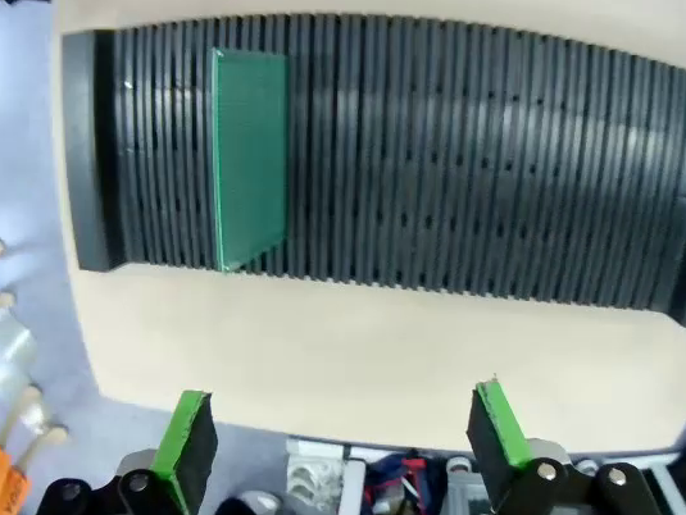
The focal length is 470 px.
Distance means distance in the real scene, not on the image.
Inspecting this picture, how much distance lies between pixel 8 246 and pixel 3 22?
81.6 centimetres

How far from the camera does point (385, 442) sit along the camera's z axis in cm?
39.2

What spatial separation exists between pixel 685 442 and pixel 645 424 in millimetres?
1386

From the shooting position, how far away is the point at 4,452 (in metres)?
1.439

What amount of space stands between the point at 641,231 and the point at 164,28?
35.2cm

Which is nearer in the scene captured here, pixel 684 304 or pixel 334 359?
pixel 684 304

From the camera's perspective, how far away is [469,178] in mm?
283

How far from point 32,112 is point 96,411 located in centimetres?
120.3

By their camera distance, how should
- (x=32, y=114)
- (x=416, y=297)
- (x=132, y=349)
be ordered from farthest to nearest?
(x=32, y=114), (x=132, y=349), (x=416, y=297)

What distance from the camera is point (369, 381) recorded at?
36.2cm

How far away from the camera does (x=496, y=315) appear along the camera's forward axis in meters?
0.325

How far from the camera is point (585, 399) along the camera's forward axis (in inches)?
13.55

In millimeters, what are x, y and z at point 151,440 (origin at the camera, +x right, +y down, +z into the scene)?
(-778, 740, 1679)

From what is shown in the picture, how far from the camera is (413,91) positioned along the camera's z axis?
270 millimetres

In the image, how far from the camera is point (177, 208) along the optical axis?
316mm

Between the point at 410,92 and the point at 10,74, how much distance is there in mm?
1533

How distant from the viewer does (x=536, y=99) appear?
0.258 meters

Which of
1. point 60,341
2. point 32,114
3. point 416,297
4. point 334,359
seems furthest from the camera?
point 60,341

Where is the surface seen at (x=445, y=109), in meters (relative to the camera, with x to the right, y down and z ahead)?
(0.062, -0.090, 0.269)

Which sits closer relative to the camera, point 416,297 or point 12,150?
point 416,297

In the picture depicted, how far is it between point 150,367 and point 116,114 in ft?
0.748

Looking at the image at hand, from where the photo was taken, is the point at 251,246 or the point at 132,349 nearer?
the point at 251,246

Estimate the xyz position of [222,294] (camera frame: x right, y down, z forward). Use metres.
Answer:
(-0.093, 0.028, 0.349)
